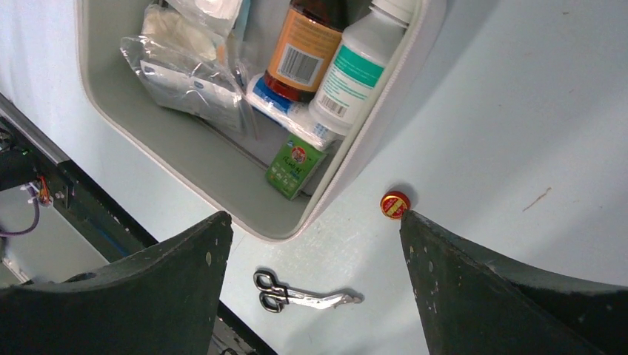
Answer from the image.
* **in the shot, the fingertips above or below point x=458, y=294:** above
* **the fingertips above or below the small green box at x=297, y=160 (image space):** below
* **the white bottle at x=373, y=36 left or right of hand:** right
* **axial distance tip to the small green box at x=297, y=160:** 11 centimeters
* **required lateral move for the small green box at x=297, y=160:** left
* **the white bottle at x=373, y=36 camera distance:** 20 centimeters
